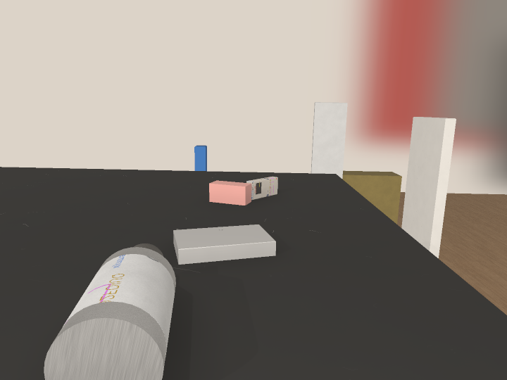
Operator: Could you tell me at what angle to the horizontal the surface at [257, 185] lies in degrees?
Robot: 89 deg
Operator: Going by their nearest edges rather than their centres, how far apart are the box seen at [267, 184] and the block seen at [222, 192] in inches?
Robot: 0.4 in
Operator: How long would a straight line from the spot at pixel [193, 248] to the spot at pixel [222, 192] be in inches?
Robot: 9.6 in
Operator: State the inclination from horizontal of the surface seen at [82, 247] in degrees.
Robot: 0 deg
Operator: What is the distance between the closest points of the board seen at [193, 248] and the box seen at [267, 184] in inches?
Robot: 7.3 in
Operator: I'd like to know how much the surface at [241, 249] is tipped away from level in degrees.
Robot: 90 deg
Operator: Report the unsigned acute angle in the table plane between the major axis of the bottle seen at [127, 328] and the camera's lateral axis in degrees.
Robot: 82 deg
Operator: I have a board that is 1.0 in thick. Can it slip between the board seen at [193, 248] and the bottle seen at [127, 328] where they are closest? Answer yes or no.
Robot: yes
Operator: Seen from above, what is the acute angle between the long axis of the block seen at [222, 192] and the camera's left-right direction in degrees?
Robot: 20 deg
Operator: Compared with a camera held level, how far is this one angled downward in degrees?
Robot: 12 deg
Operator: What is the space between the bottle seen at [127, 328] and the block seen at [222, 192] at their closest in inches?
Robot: 11.6 in
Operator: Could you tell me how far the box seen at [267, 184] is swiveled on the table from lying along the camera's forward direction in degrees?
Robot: 43 deg
